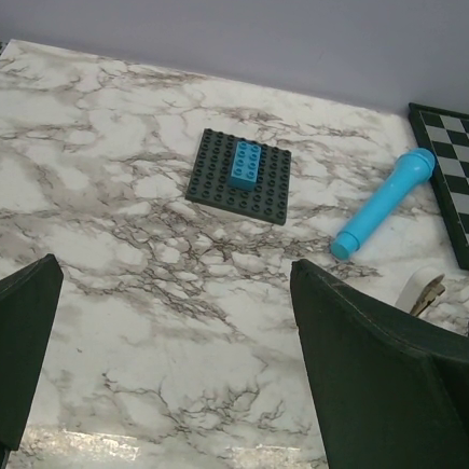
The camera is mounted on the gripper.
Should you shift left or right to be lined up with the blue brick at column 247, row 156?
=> right
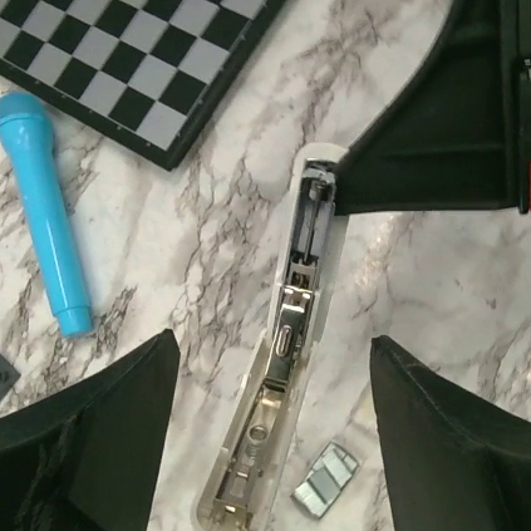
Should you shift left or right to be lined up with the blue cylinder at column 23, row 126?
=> left
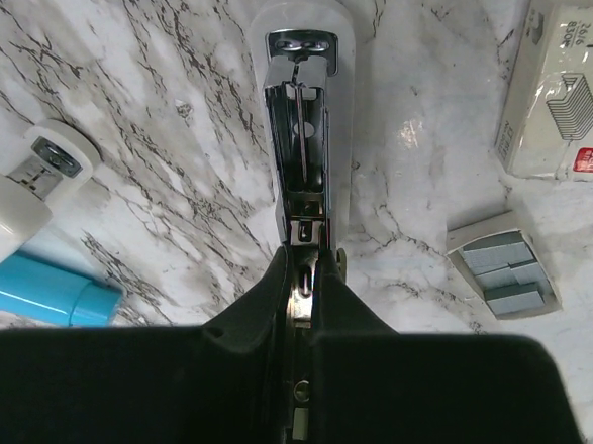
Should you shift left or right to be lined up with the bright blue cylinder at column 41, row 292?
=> left
